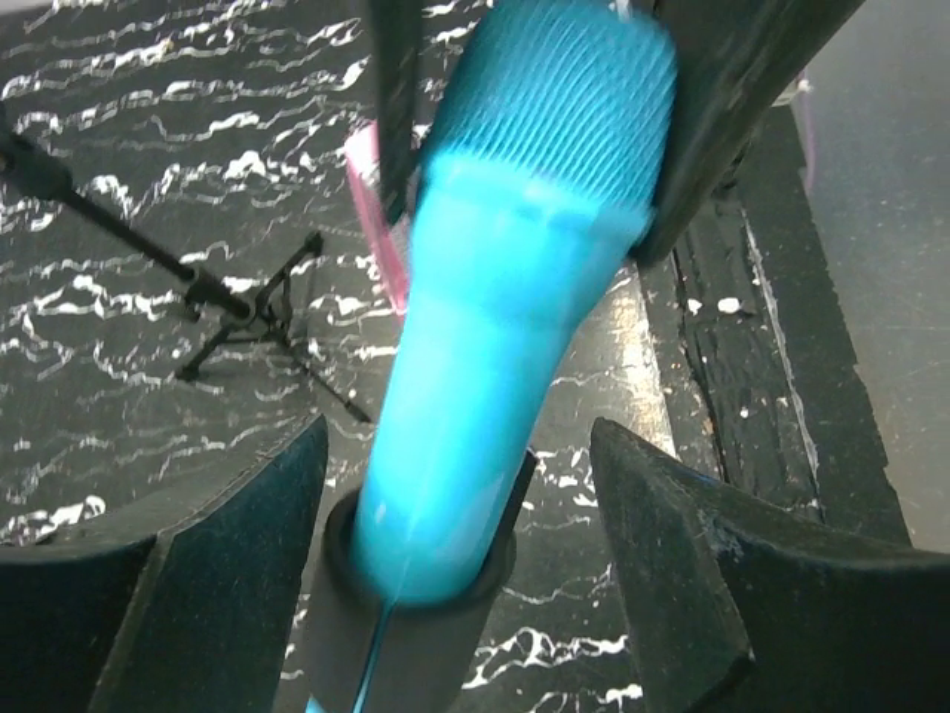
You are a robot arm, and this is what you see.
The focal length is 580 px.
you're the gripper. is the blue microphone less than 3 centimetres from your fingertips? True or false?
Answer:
False
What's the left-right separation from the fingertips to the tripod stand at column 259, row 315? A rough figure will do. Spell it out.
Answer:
Fifteen centimetres left
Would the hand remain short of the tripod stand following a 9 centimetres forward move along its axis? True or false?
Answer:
True
